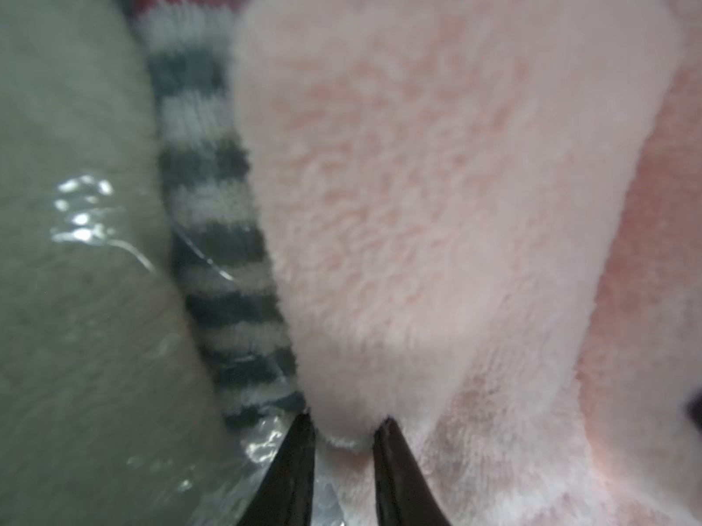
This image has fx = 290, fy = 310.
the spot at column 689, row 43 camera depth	7.9 cm
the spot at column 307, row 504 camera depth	8.0 cm
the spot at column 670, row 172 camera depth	8.6 cm
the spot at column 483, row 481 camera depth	11.3 cm
